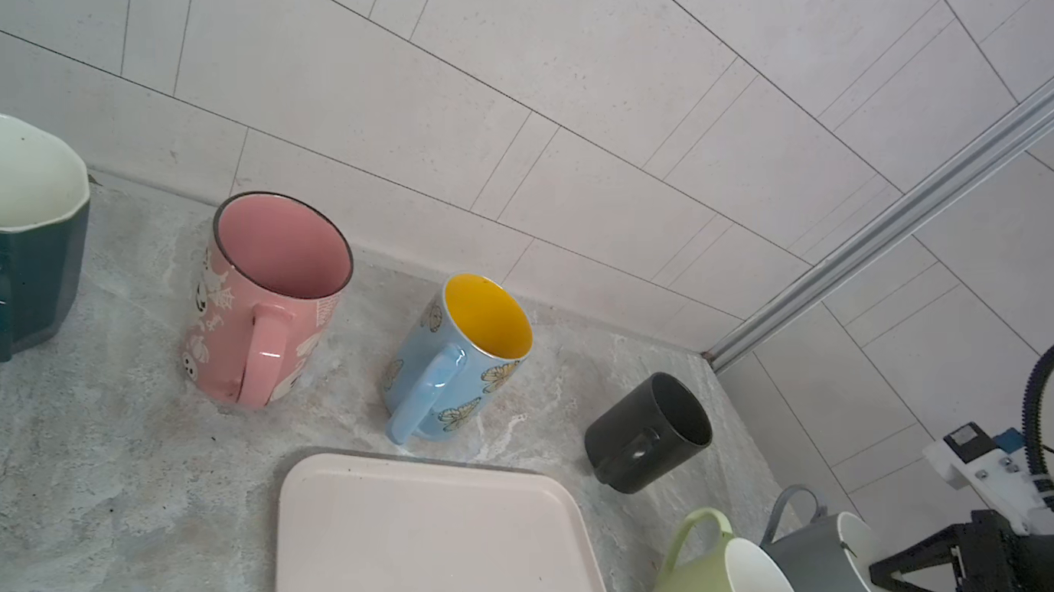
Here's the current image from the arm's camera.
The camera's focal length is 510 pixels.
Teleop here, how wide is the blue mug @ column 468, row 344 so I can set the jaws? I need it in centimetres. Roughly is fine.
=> 8 centimeters
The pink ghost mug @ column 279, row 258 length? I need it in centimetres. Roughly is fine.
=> 14 centimeters
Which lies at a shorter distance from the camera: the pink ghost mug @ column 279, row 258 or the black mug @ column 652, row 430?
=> the pink ghost mug
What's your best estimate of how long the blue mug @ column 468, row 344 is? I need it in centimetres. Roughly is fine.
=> 15 centimeters
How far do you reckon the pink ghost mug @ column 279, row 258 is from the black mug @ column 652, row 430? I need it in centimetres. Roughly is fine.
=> 36 centimeters
